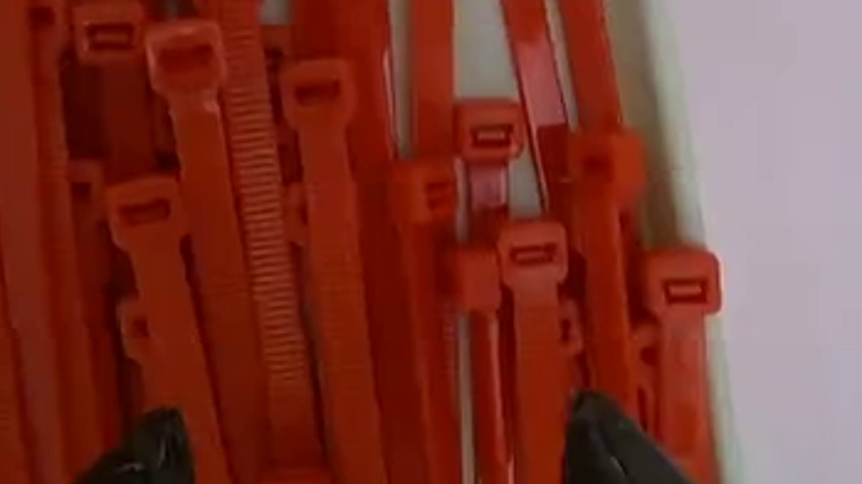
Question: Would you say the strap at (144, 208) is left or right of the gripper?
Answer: left

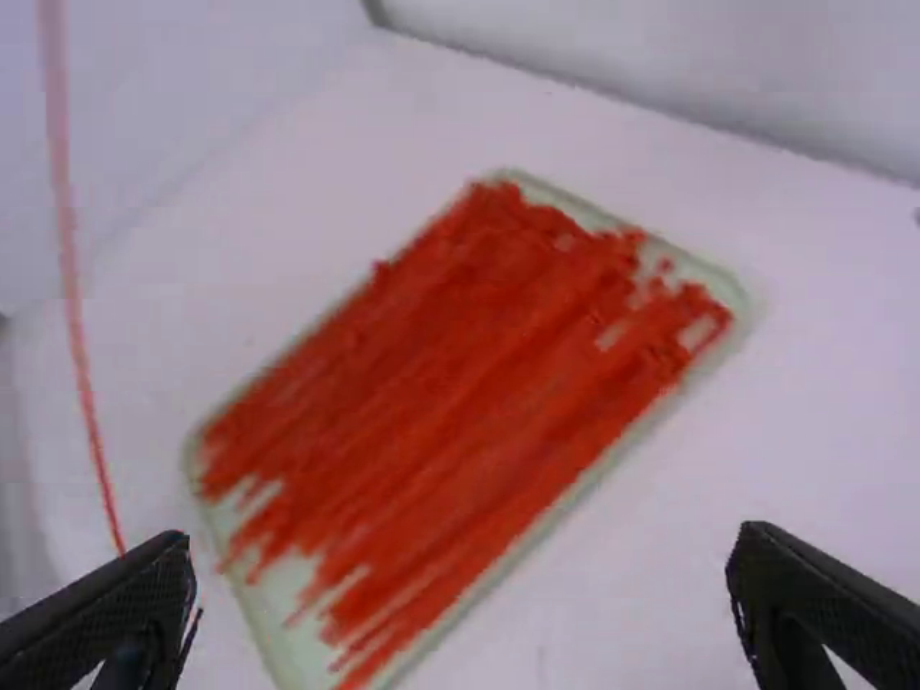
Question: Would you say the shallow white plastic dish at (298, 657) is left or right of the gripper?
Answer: left

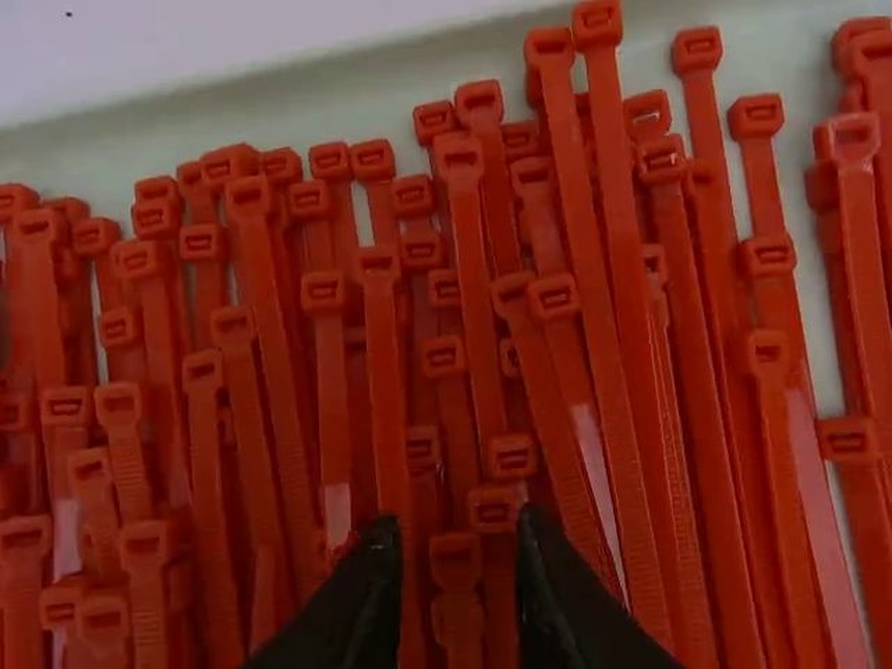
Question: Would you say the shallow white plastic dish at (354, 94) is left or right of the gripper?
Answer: left

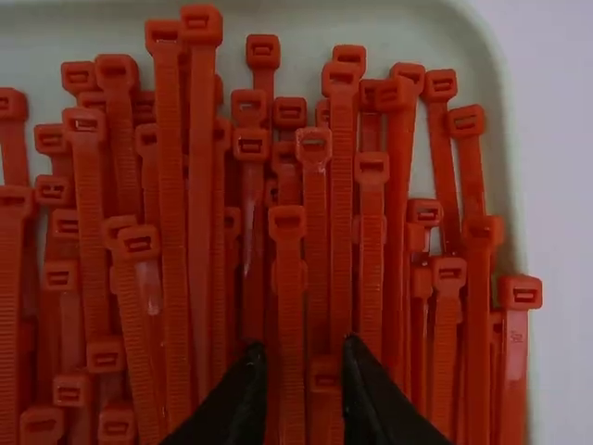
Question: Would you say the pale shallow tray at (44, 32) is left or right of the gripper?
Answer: left

